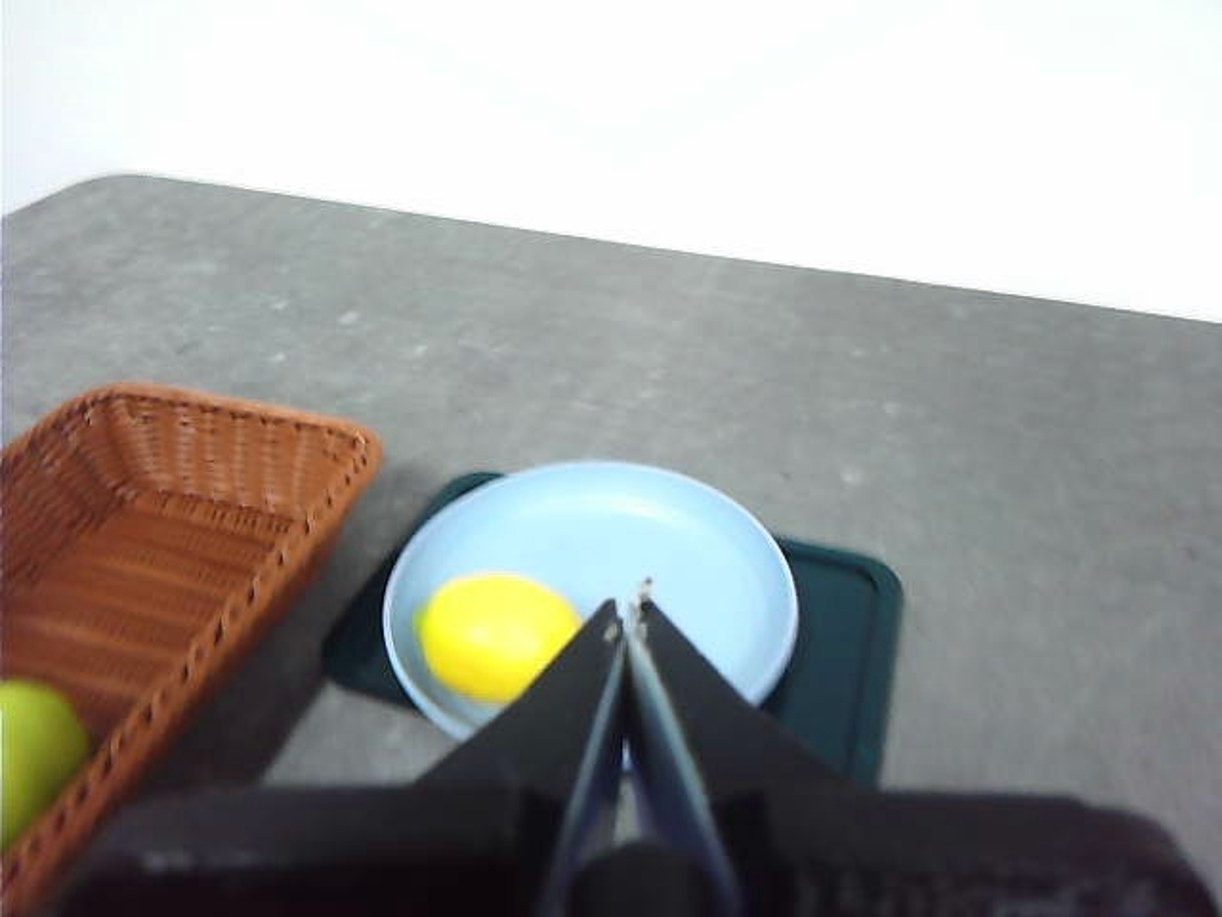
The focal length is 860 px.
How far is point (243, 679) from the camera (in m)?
0.415
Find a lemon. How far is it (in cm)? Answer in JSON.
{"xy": [489, 629], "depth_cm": 36.5}
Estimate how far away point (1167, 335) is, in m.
0.665
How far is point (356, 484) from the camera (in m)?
0.433
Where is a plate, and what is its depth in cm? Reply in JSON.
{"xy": [587, 530], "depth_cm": 47.8}
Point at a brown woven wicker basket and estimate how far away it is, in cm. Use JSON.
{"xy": [172, 514], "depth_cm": 49.4}
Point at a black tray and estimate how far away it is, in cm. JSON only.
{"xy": [829, 698], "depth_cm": 40.4}
